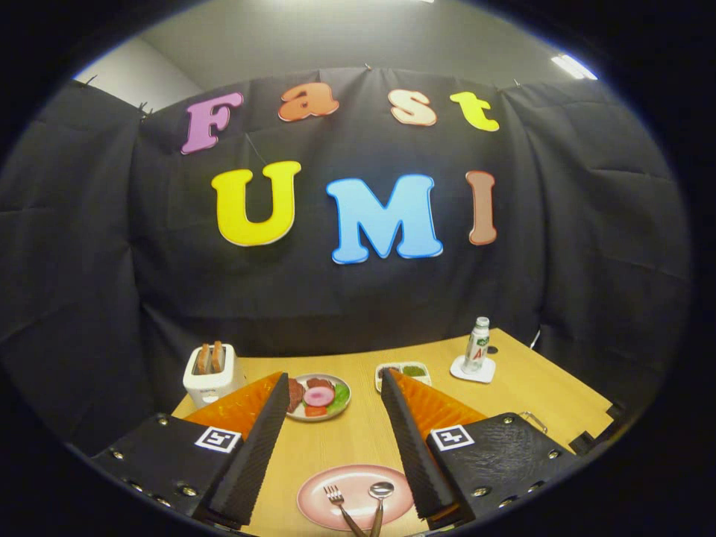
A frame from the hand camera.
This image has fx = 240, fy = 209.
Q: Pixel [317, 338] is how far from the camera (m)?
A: 0.777 m
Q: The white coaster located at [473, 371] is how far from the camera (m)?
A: 0.609 m
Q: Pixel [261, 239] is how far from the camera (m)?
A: 0.692 m
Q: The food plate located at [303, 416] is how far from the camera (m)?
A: 0.441 m
